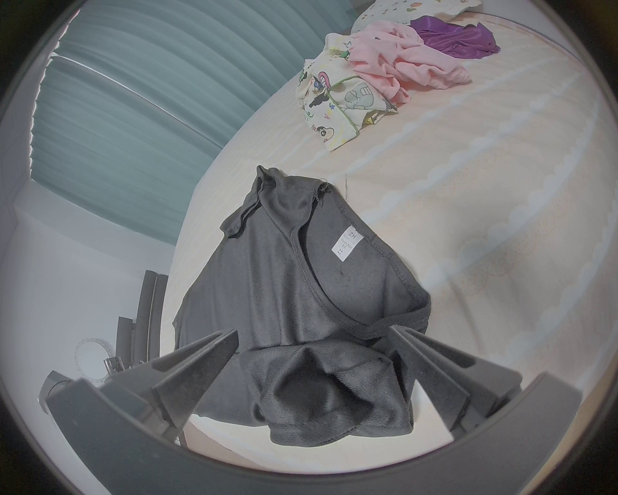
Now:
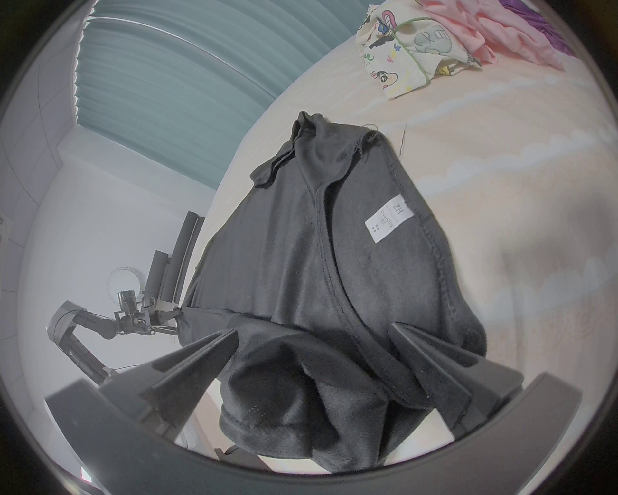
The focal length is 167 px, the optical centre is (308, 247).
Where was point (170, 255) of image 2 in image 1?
[134, 320]
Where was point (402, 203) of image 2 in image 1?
[354, 231]
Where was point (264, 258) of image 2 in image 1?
[254, 298]
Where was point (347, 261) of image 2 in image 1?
[327, 280]
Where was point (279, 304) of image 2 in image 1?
[284, 329]
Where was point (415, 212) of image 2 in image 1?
[364, 235]
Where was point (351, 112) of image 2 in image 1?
[301, 164]
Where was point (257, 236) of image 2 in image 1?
[241, 281]
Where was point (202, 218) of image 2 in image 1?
[163, 276]
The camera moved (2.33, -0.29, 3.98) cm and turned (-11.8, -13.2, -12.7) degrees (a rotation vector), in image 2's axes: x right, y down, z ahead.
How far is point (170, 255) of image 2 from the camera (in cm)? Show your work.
Same point in image 1: (134, 320)
Lens distortion: too large to triangulate
Depth by eye ≈ 174.2 cm
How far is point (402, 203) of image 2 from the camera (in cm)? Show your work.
Same point in image 1: (354, 231)
Lens distortion: too large to triangulate
Depth by eye ≈ 9.6 cm
